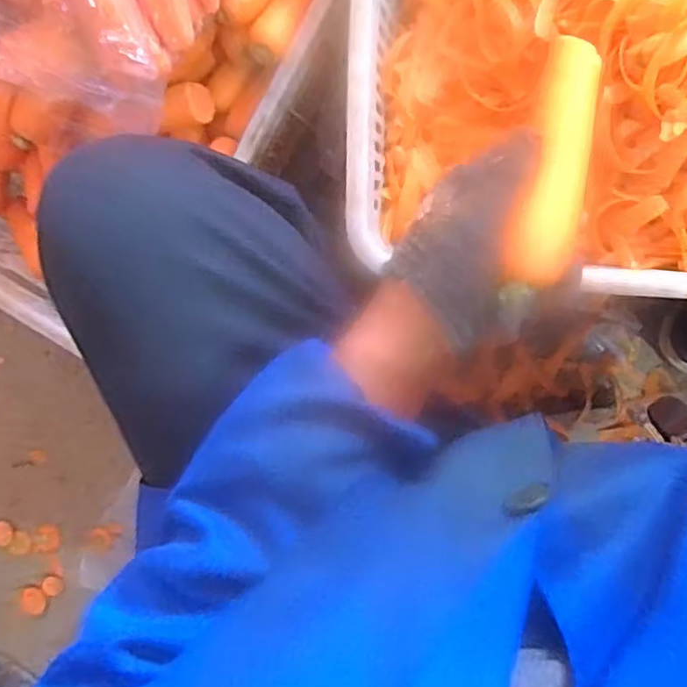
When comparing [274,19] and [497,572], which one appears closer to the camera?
[497,572]

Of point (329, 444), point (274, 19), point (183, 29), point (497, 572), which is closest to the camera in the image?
point (497, 572)

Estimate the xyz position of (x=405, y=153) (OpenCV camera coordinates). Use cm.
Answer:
(6.4, -19.2, 62.6)

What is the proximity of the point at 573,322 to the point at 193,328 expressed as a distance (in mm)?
558

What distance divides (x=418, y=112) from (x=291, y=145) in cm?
15.5

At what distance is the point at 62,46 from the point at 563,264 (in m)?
0.393

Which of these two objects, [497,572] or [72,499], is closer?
[497,572]

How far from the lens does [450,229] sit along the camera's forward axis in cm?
34.8

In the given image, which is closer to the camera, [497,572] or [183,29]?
[497,572]

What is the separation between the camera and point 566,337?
2.682ft

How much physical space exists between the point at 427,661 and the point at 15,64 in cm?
47.8

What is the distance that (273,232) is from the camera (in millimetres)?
432

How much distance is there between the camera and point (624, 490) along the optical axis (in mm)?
294

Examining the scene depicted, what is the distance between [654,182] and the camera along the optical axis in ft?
1.792

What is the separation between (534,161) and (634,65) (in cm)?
25.8

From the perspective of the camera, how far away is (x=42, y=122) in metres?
0.637

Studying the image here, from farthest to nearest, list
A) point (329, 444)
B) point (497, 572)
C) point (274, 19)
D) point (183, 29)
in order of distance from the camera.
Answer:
1. point (274, 19)
2. point (183, 29)
3. point (329, 444)
4. point (497, 572)

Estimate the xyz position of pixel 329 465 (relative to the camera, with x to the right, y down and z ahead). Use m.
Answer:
(-0.005, 0.057, 0.339)

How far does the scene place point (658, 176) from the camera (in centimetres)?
54.2

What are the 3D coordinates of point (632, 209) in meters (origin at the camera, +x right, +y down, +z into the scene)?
(0.260, -0.123, 0.558)

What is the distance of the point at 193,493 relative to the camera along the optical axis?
38.3 cm

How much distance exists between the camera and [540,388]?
0.825 metres
